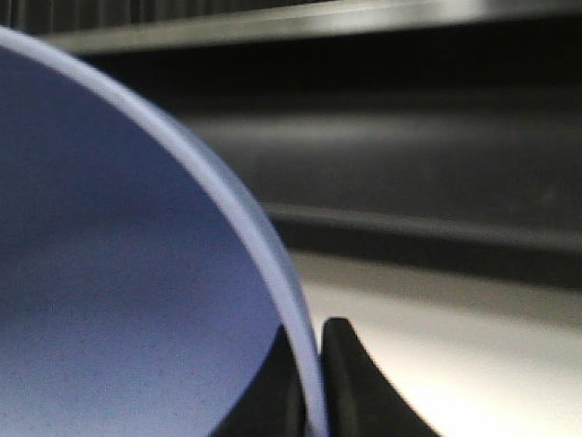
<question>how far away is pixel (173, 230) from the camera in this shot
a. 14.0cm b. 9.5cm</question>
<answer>a.</answer>
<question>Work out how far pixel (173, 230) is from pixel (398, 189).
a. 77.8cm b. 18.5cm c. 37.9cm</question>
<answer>b.</answer>
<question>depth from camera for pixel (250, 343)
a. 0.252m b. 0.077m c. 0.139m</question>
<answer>c.</answer>
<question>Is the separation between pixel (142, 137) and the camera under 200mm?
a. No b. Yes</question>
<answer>b.</answer>
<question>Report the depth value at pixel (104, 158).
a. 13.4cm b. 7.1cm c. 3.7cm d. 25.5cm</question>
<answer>a.</answer>
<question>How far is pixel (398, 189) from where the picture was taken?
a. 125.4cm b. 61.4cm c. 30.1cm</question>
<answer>c.</answer>
